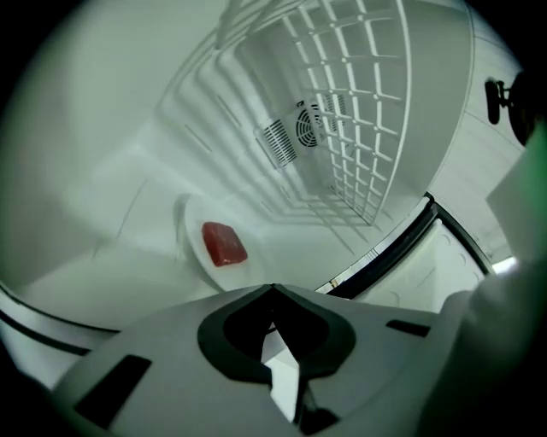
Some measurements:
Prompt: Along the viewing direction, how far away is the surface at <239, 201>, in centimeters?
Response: Roughly 27.3 centimeters

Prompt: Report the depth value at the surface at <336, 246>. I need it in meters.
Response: Roughly 0.265 meters

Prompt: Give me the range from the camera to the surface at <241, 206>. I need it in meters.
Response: Roughly 0.283 meters

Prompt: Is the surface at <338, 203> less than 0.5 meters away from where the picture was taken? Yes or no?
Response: Yes

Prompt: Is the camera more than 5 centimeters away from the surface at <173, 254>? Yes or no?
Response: Yes

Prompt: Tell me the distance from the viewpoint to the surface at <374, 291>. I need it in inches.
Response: Roughly 7.2 inches

